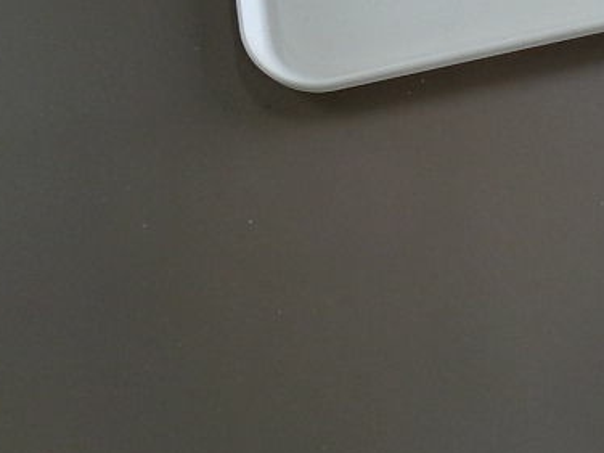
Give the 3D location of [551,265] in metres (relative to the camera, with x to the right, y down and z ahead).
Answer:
(0.093, 0.015, 0.271)

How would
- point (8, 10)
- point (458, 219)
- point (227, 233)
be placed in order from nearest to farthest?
point (458, 219) < point (227, 233) < point (8, 10)

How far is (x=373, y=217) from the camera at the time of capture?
0.292 meters

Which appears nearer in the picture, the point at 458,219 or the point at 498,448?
the point at 498,448

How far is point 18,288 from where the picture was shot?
319 millimetres

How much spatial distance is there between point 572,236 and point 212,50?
171 mm

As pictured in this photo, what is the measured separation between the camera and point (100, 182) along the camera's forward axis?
323 mm

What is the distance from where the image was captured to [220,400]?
287mm

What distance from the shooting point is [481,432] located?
0.861ft

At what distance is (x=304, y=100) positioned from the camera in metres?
0.311

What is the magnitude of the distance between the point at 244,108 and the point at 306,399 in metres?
0.123

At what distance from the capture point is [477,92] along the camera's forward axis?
0.295 meters

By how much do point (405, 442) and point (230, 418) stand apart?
0.067 meters

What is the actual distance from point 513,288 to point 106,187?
17.3 cm

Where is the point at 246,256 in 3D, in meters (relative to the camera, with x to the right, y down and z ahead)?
(-0.022, 0.012, 0.300)

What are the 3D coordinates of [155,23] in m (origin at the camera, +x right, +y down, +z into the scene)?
(-0.065, -0.091, 0.337)

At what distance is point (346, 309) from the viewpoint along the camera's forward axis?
28.5 centimetres

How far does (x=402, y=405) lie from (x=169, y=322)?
0.098 m

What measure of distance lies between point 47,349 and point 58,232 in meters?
0.049

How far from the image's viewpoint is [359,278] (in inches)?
11.29

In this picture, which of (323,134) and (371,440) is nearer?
(371,440)

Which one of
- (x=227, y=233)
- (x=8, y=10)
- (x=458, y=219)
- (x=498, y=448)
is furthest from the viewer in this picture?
(x=8, y=10)

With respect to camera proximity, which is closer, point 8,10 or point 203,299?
point 203,299
